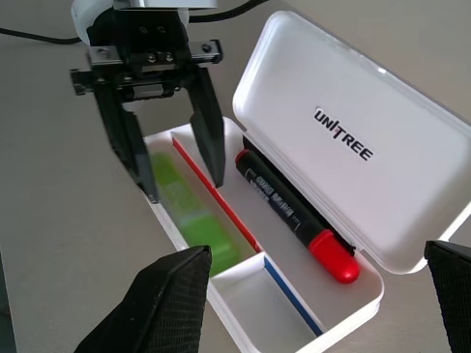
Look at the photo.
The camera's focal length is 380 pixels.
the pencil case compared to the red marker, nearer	The pencil case.
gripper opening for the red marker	2.0 centimeters.
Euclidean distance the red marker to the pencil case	8.8 centimeters.
